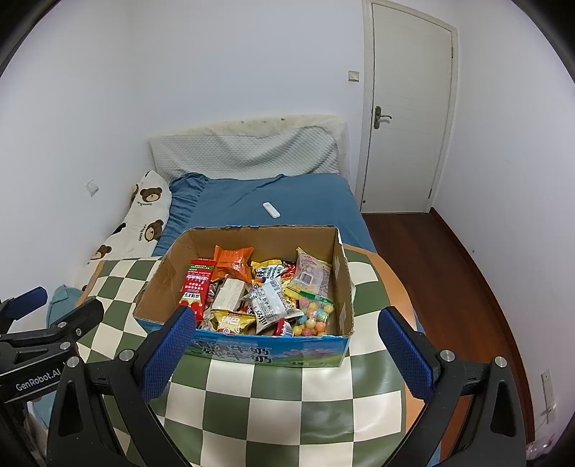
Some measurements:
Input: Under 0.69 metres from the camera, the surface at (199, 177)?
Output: nope
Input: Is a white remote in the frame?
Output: yep
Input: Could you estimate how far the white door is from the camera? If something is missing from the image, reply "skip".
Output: 1.42 metres
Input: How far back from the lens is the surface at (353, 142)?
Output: 1.67 metres
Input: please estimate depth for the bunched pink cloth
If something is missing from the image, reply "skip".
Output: skip
